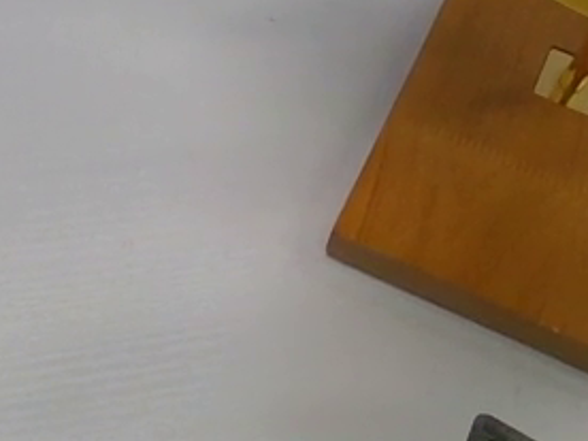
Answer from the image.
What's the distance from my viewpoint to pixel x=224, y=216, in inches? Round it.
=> 14 in
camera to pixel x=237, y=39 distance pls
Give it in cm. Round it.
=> 40 cm
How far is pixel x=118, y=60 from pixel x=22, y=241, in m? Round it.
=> 0.09 m
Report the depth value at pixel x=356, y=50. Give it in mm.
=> 407 mm
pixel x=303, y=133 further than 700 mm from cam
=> No
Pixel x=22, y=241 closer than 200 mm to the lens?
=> No
